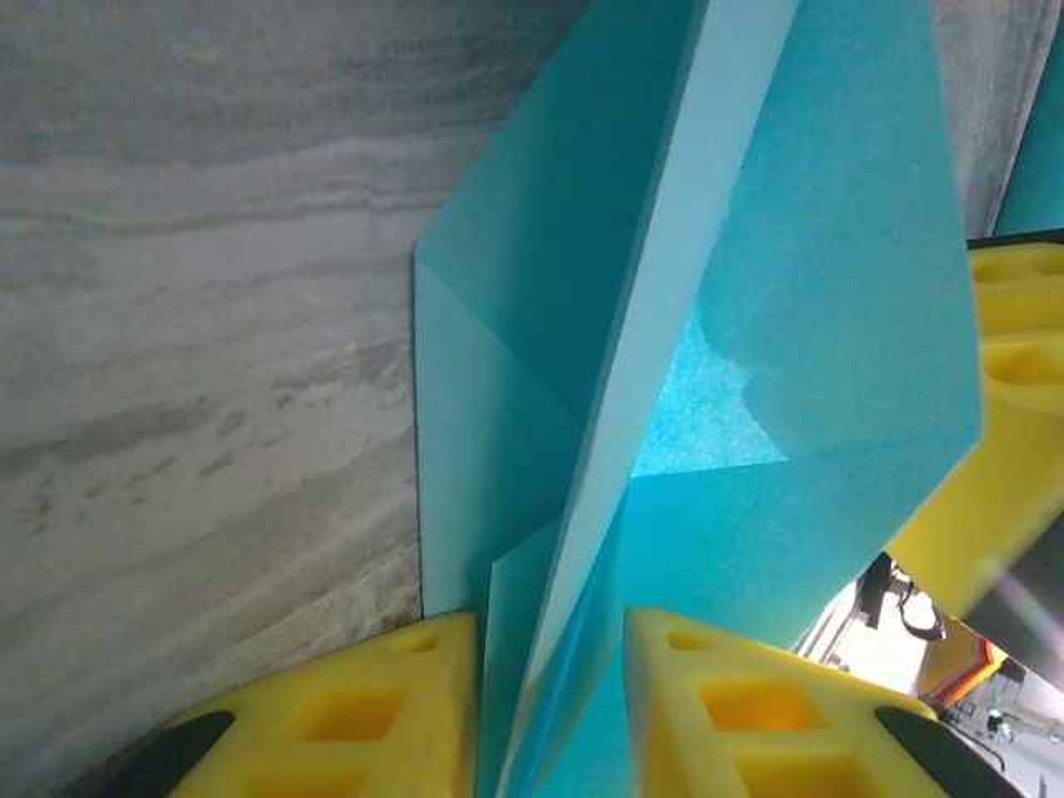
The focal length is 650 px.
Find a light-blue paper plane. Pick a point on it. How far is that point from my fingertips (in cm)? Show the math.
Where the fingertips would meet: pixel (549, 645), depth ≈ 9.3 cm
Light-blue paper plane: pixel (695, 361), depth ≈ 7.9 cm
Ahead = object depth - fingertip depth = 7.9 - 9.3 = -1.4 cm
Right of the fingertips ≈ 1.8 cm
Down from the fingertips ≈ -4.0 cm
Straight-line distance = sqrt(ahead^2 + right^2 + down^2) = sqrt((-1.4)^2 + 1.8^2 + (-4.0)^2) = 4.6 cm
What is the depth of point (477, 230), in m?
0.071
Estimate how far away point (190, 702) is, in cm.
6.5
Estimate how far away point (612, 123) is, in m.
0.073
